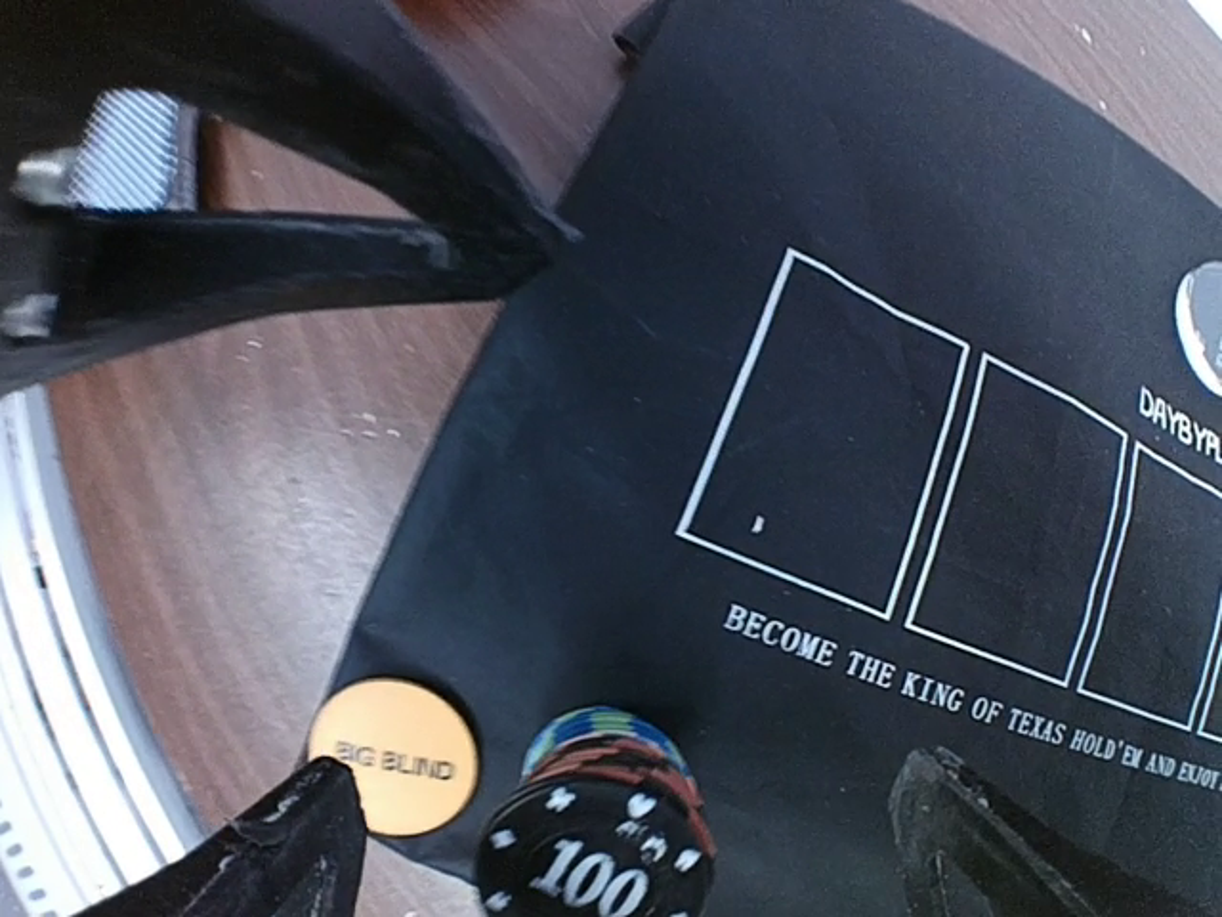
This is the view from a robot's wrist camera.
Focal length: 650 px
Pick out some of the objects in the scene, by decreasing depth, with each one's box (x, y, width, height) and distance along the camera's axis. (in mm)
- black poker mat: [334, 0, 888, 917], 189 mm
- yellow big blind button: [307, 678, 172, 159], 164 mm
- black poker chip: [475, 774, 239, 143], 89 mm

